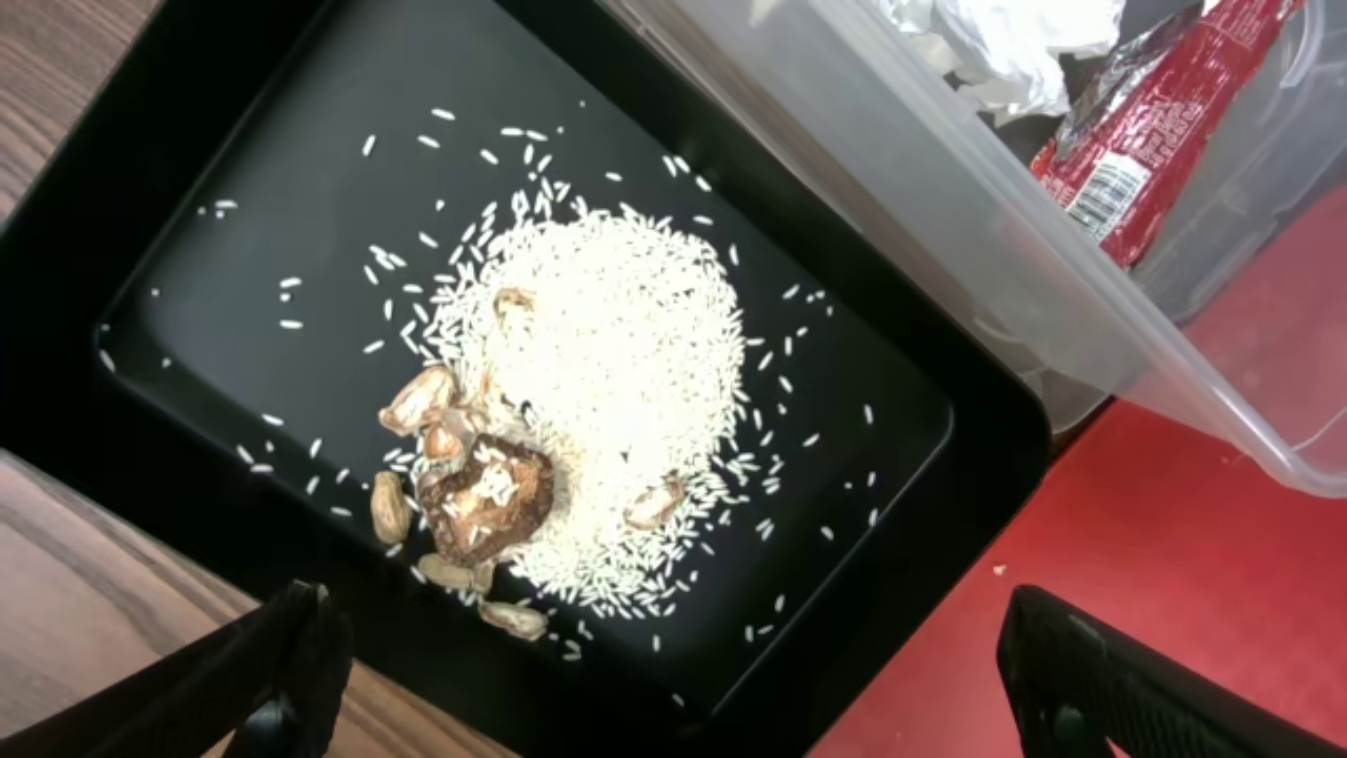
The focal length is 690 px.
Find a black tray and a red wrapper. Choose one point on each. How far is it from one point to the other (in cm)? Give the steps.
Black tray: at (240, 106), depth: about 20.0 cm
Red wrapper: at (1116, 165), depth: about 22.1 cm
Offset in the image plane: about 27.3 cm
Depth offset = 22.1 - 20.0 = 2.1 cm
Straight-line distance = sqrt(offset in the image plane^2 + depth offset^2) = sqrt(27.3^2 + 2.1^2) = 27.4 cm
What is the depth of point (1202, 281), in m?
0.241
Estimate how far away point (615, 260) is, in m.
0.221
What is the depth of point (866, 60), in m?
0.128
